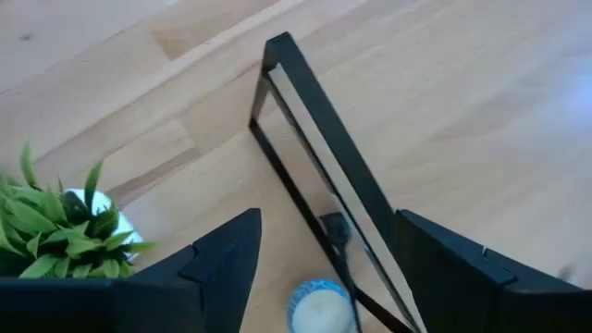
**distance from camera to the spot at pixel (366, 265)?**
31.9 centimetres

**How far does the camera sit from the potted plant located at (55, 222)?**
16.7 centimetres

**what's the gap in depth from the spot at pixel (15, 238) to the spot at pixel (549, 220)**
22.0 centimetres

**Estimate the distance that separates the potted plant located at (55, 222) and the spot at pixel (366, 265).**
26.9 centimetres

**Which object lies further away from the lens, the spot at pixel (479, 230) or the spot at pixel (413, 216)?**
the spot at pixel (479, 230)

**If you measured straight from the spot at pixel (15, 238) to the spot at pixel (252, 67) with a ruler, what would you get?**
22.8 centimetres

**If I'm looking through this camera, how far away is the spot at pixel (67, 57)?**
27.0 centimetres

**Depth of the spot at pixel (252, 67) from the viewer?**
30.4 centimetres

